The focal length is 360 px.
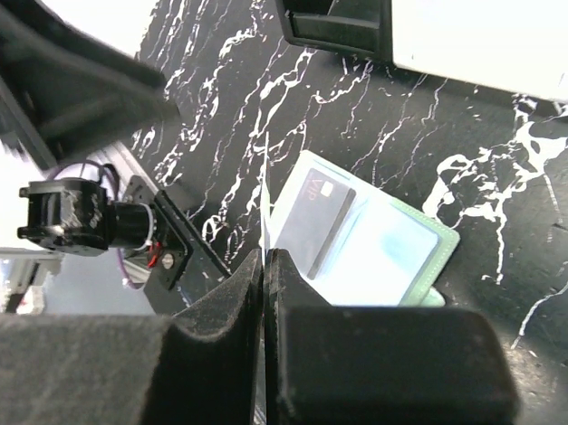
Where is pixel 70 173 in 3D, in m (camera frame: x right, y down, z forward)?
(-0.344, -0.063, 0.571)

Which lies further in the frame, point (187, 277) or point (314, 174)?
point (187, 277)

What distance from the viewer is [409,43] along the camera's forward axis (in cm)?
23.8

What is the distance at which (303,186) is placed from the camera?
32.1 centimetres

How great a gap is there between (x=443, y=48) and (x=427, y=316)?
0.239 metres

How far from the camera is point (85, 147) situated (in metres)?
0.213

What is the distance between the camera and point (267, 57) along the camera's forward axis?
390mm

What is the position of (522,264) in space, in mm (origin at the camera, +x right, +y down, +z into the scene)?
(146, 32, 215)

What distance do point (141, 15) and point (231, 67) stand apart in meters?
0.299

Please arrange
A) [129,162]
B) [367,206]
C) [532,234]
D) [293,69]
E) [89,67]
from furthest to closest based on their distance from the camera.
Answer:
1. [129,162]
2. [293,69]
3. [367,206]
4. [532,234]
5. [89,67]

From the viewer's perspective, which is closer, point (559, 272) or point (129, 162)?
point (559, 272)

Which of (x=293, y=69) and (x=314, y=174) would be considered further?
(x=293, y=69)

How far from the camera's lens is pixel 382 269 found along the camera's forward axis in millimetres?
265

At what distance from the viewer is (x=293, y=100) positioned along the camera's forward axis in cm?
35.6

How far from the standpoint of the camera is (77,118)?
7.98 inches

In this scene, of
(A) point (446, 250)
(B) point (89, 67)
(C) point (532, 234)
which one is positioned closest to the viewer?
(B) point (89, 67)

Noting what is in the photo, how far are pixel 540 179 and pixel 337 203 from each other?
139 millimetres

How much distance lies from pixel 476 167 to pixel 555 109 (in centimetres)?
5.4

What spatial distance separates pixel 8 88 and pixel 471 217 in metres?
0.276

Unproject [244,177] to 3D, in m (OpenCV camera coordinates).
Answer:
(-0.043, -0.038, 0.390)

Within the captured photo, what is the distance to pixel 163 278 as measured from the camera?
1.524ft

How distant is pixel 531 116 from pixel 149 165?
18.57 inches

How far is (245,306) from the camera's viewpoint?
0.088 m
